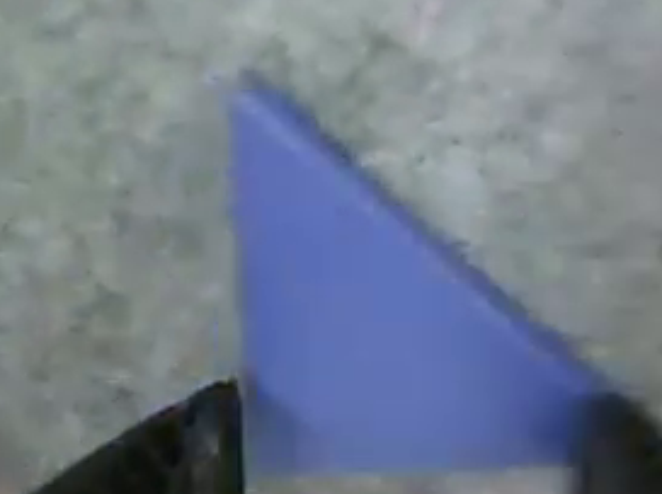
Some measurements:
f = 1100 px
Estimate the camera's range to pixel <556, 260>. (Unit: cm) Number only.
11.9
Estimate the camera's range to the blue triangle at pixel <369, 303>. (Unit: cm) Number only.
11.9
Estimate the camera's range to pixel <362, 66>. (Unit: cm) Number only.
10.9
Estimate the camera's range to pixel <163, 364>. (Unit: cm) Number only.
12.7
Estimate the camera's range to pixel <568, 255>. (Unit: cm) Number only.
11.9
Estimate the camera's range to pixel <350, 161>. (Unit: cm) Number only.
11.4
